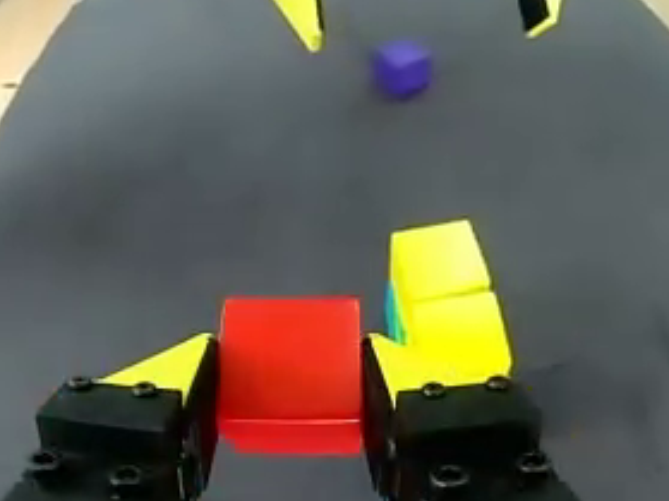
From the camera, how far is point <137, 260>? 300 mm
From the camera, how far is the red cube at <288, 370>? 98 mm
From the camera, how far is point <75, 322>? 275 mm
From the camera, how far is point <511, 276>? 273 mm
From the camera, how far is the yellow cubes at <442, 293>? 172 mm
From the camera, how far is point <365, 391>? 98 mm
